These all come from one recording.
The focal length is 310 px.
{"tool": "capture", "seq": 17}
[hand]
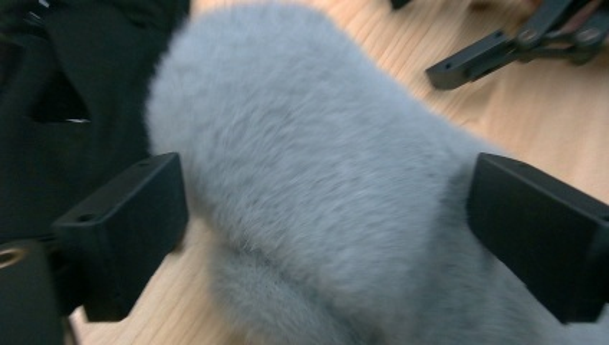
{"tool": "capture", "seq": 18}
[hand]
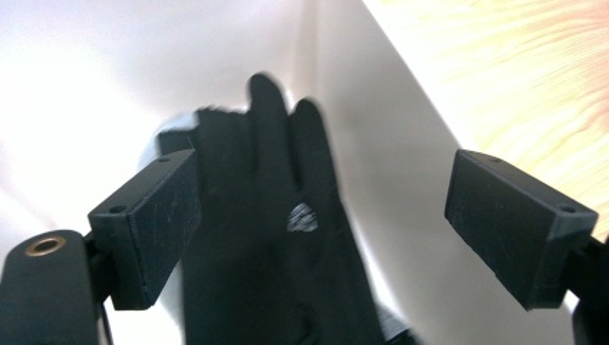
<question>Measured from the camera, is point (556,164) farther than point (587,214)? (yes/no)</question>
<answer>Yes.</answer>
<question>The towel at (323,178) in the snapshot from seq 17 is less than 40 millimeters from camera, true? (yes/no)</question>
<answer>No.</answer>
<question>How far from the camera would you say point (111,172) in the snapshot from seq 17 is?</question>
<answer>125 millimeters.</answer>
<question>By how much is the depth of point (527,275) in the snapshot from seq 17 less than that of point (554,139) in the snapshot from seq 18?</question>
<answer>243 millimeters.</answer>
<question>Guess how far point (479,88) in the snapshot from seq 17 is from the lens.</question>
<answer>203 millimeters.</answer>
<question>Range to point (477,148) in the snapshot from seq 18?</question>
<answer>299 millimeters.</answer>
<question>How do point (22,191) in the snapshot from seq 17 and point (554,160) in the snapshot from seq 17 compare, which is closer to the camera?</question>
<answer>Point (22,191) in the snapshot from seq 17.</answer>
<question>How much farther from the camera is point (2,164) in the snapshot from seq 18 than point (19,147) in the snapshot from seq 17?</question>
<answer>107 millimeters.</answer>
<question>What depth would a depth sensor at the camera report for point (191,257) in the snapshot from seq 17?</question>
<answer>133 millimeters.</answer>
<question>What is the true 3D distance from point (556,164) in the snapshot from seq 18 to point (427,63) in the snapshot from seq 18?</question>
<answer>162 millimeters.</answer>
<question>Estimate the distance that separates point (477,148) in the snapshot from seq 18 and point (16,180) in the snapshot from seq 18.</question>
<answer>385 millimeters.</answer>
